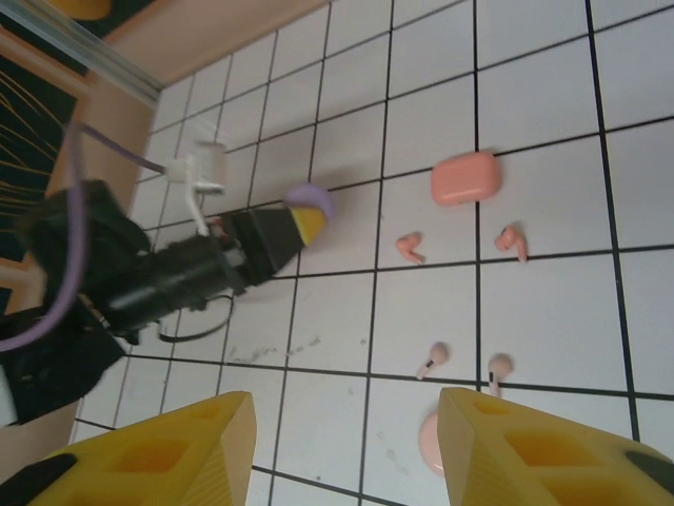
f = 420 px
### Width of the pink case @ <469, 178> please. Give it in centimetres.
Roughly 5.9 centimetres

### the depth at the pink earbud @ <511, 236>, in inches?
Roughly 13.2 inches

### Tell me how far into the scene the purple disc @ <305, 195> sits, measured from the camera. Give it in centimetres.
Roughly 38.5 centimetres

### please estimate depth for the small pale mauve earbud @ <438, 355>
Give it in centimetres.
Roughly 34.7 centimetres

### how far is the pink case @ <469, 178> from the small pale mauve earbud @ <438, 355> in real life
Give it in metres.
Roughly 0.154 metres

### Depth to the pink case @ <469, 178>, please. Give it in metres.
Roughly 0.361 metres

